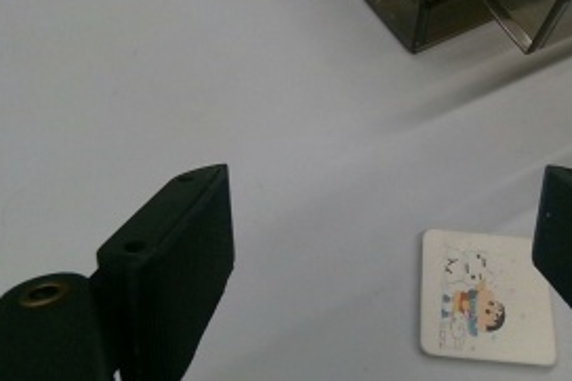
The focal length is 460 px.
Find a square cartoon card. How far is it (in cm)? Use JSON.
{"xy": [486, 316], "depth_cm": 19.7}
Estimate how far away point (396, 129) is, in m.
0.248
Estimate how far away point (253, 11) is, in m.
0.288
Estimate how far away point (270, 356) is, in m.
0.191
